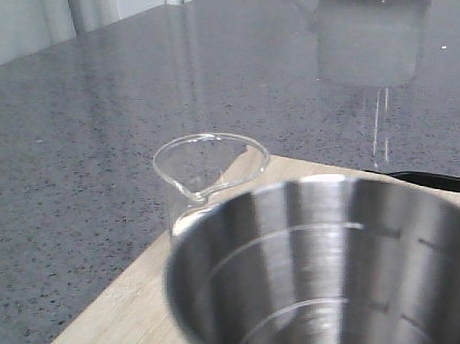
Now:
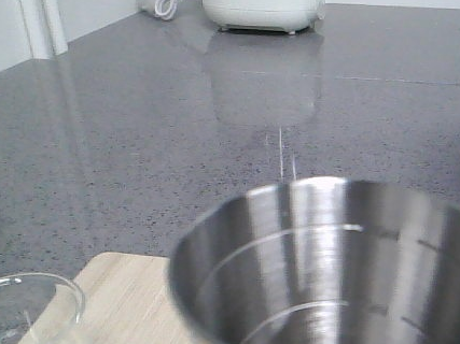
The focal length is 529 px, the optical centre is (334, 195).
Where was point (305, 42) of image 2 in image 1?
[413, 3]
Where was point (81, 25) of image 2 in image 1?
out of view
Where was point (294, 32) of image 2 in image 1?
out of view
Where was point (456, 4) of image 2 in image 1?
out of view
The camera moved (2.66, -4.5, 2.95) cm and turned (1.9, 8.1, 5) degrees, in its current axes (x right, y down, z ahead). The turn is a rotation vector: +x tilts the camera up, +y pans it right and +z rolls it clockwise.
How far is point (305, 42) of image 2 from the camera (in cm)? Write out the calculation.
Same point in image 1: (413, 3)
Lens distortion: small
Without the rotation = (413, 3) rotated by (-1.9, -8.1, -5) degrees = (321, 21)
Parallax in y = 21 - 42 = -21 px
Pixels from centre = 21 - 195 = -174 px
Depth = (focal length * move down - pixels from centre * move ahead) / parallax = (529 * (-4.5) - (-174) * 2.95) / (-21) = (-2380.5 - (-513.3)) / (-21) = -1867.2 / (-21) = 88.9 cm
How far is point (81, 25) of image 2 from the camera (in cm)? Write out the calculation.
Same point in image 1: out of view, so can't triangulate
Estimated depth: about 87.5 cm
